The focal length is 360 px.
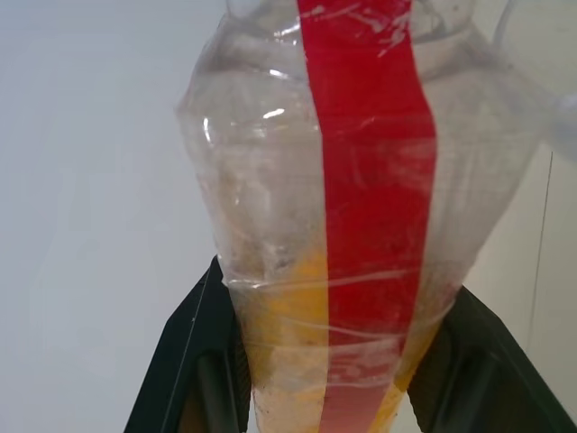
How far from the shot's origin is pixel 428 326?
66mm

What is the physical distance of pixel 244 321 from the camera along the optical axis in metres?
0.068

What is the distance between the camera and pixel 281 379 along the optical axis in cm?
7.0

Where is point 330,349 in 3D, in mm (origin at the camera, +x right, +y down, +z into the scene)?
(8, 23, 64)

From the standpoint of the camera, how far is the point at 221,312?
0.066 metres

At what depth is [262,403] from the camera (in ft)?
0.263

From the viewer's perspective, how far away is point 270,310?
0.208 feet

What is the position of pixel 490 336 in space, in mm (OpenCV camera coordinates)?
(37, 21, 64)

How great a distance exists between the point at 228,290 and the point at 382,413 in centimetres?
4.4

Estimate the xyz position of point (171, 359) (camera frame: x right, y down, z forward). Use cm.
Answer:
(-1.9, 2.4, 6.0)

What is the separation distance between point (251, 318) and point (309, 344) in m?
0.012

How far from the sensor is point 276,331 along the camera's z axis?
0.065 meters

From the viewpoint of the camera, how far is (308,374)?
0.067 metres

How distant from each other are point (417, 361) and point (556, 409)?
2.2 cm

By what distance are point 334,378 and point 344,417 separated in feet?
0.049

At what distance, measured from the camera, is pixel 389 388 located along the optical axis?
7.1 cm

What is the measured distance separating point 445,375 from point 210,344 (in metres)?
0.042
